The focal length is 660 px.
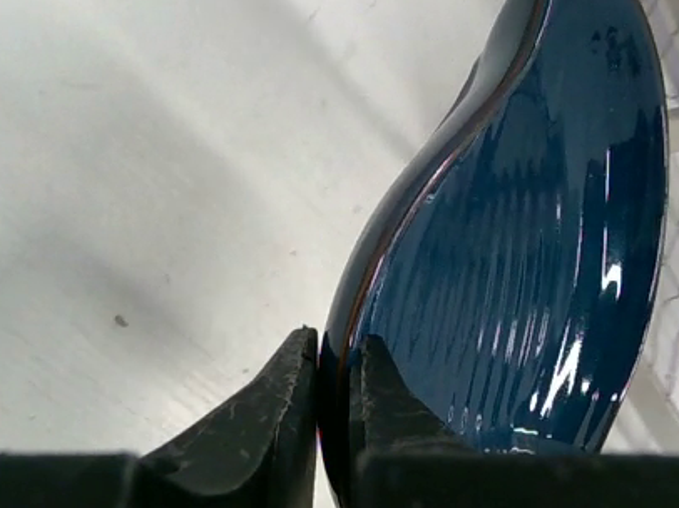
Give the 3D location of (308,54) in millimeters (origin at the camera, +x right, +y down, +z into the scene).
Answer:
(-17, -114, 380)

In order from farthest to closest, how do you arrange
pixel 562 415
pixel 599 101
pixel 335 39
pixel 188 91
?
pixel 335 39, pixel 188 91, pixel 562 415, pixel 599 101

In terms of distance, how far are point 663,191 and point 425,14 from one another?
10.87 inches

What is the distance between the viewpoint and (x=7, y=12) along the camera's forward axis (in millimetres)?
286

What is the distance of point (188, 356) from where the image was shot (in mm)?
327

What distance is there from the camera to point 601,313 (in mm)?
204

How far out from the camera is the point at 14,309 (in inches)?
11.03

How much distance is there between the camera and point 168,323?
32.1 cm

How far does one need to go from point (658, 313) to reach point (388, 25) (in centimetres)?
39.0

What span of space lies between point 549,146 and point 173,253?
207mm

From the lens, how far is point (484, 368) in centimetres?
17.4

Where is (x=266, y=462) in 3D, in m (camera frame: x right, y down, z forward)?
(-0.008, 0.024, 0.075)

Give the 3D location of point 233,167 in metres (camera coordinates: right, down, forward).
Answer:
(-0.055, -0.045, 0.348)

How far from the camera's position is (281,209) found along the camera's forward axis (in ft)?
1.194

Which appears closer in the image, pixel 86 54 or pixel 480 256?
pixel 480 256

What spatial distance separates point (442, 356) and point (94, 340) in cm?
19.4

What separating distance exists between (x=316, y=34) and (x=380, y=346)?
0.294 m

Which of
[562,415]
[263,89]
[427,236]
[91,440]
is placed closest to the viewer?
[427,236]

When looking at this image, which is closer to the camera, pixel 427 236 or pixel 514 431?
pixel 427 236

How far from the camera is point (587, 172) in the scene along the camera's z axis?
0.610 ft

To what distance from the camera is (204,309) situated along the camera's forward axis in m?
0.333

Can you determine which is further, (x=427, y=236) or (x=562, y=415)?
(x=562, y=415)

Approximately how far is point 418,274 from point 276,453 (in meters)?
0.078
